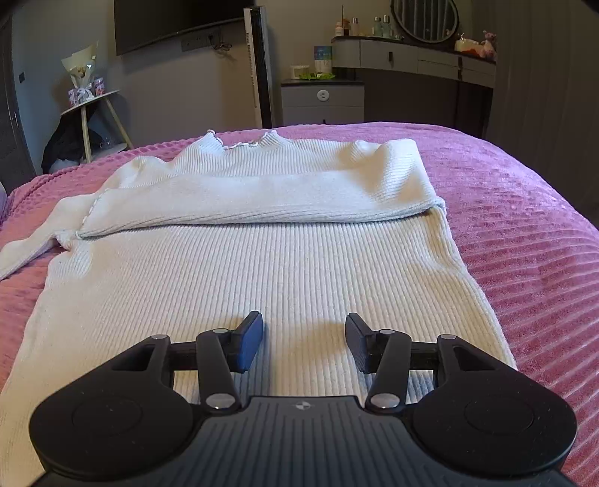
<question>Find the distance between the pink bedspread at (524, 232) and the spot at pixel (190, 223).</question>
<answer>30.7 centimeters</answer>
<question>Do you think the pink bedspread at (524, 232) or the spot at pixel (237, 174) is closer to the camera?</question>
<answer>the pink bedspread at (524, 232)</answer>
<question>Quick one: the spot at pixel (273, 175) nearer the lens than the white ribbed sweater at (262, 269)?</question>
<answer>no</answer>
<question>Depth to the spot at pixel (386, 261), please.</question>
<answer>18.6 centimeters</answer>
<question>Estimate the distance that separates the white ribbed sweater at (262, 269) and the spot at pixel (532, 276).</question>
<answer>20.4 centimeters</answer>
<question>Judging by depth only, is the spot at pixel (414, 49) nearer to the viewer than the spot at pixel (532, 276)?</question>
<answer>no</answer>
